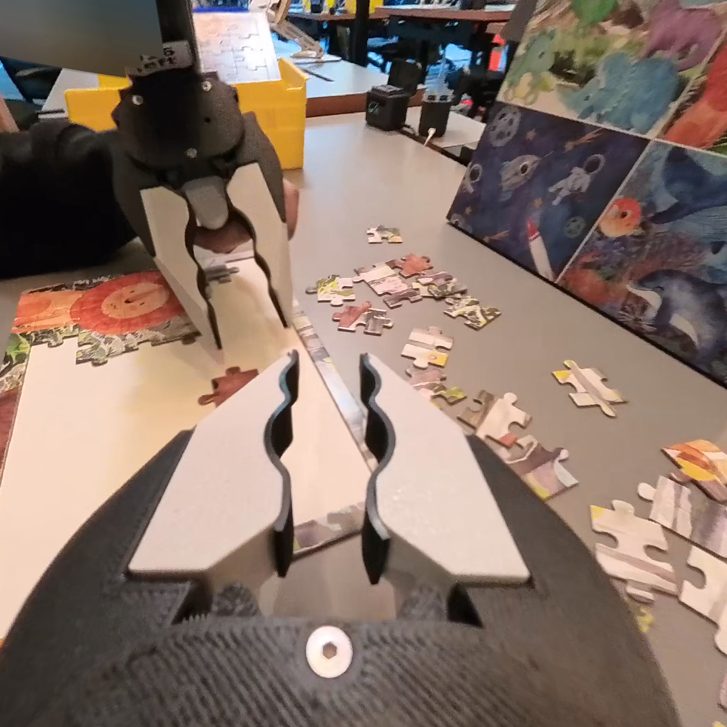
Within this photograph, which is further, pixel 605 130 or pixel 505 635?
pixel 605 130

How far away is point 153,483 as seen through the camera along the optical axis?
74 millimetres

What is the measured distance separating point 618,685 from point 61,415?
0.276 meters

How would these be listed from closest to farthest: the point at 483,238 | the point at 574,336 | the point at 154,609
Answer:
1. the point at 154,609
2. the point at 574,336
3. the point at 483,238

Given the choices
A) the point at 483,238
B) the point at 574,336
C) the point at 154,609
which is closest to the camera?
the point at 154,609

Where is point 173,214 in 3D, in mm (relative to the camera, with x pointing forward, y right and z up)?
(224, -115, 88)

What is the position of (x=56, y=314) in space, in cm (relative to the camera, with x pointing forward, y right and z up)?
(28.7, -24.8, 3.8)

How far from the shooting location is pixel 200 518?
0.067 meters

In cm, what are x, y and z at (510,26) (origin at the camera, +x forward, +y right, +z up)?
(40.2, 13.7, 32.1)

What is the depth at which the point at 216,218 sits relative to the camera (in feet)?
0.872

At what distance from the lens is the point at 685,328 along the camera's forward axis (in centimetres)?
28.2

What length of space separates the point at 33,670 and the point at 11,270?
1.377 feet

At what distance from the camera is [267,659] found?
45 mm

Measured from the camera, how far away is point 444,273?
0.357 meters

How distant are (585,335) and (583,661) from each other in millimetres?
291

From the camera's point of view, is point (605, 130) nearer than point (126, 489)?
No

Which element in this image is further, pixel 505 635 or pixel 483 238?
pixel 483 238

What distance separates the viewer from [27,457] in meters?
0.193

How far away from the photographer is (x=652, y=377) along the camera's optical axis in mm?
272

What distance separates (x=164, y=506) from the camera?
6.9cm

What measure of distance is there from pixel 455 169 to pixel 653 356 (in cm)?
40.0

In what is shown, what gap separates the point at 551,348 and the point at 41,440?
0.338 meters

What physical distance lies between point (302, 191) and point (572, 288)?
0.339 meters
